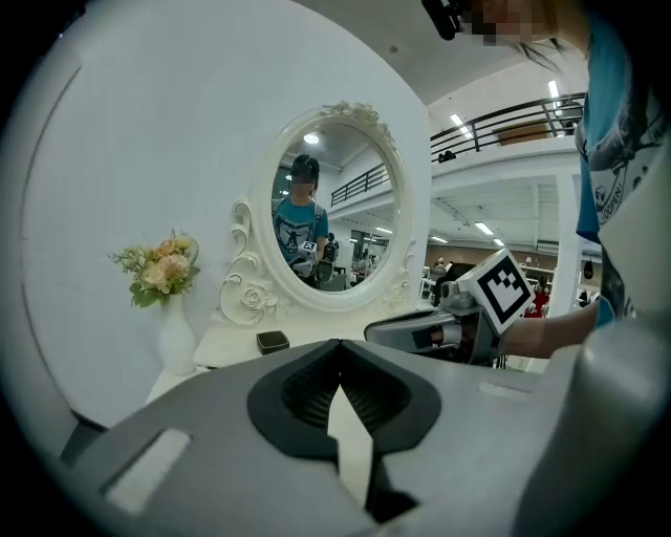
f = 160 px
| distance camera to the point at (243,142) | 31.8 cm |
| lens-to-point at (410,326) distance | 15.1 cm |
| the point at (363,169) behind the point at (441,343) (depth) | 36.6 cm |
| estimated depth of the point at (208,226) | 32.4 cm |
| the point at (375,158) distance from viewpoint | 51.5 cm |
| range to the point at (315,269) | 47.4 cm |
